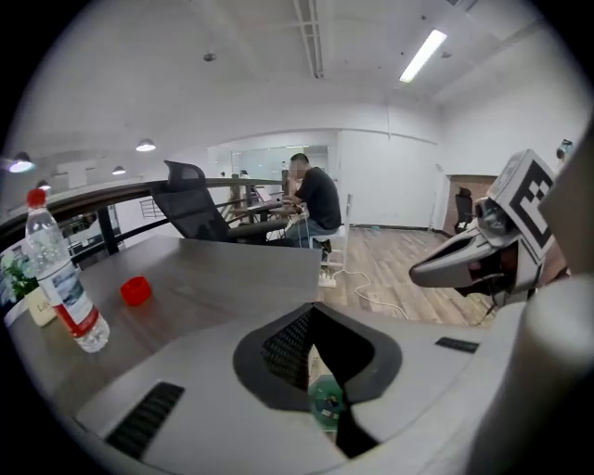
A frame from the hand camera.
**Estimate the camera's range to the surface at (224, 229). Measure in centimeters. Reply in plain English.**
The distance from the camera to the surface at (224, 229) is 83.6 centimeters.

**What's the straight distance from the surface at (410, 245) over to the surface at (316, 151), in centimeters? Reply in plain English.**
The surface at (410, 245) and the surface at (316, 151) are 355.3 centimeters apart.

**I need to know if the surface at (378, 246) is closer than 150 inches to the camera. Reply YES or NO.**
YES

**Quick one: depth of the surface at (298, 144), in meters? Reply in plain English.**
The surface at (298, 144) lies at roughly 3.866 meters from the camera.

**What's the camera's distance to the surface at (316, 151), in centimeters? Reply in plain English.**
The z-distance from the camera to the surface at (316, 151) is 387.0 centimeters.

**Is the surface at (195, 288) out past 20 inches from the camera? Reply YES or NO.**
NO

